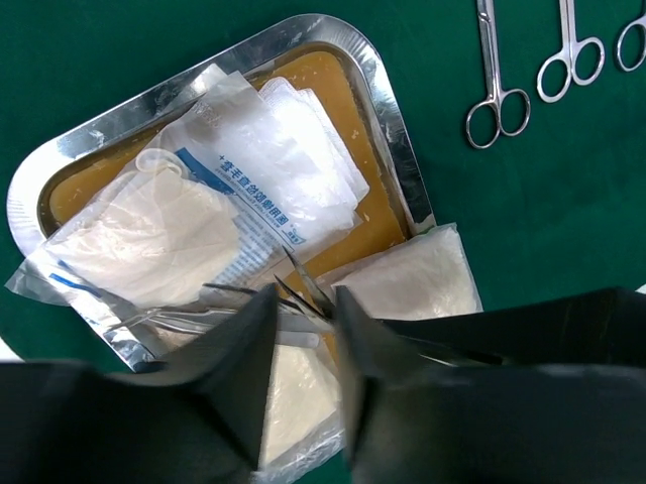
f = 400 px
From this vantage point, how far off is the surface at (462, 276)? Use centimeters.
approx. 24 centimeters

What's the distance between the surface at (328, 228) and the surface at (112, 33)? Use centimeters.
approx. 13 centimeters

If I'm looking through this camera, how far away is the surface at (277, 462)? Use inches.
approx. 11 inches

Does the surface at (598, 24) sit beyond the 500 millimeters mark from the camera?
no

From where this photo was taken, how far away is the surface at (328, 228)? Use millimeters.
approx. 213 millimeters

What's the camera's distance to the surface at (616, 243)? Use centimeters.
approx. 33 centimeters

